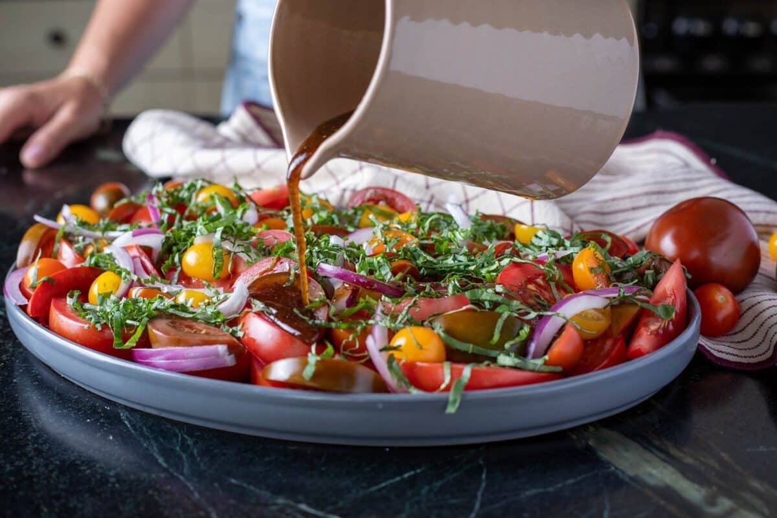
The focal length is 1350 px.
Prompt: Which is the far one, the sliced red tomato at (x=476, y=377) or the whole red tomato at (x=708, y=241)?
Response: the whole red tomato

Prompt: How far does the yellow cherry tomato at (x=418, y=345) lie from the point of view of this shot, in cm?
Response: 65.8cm

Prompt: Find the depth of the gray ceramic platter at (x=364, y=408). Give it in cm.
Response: 63.5cm

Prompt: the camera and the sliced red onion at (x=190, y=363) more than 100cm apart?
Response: no

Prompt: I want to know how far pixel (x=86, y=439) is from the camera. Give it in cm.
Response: 66.9cm

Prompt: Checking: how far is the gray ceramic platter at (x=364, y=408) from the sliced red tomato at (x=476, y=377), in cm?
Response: 5.8cm

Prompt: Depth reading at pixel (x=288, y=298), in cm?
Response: 71.3cm

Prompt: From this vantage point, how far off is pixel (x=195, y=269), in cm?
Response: 79.0cm

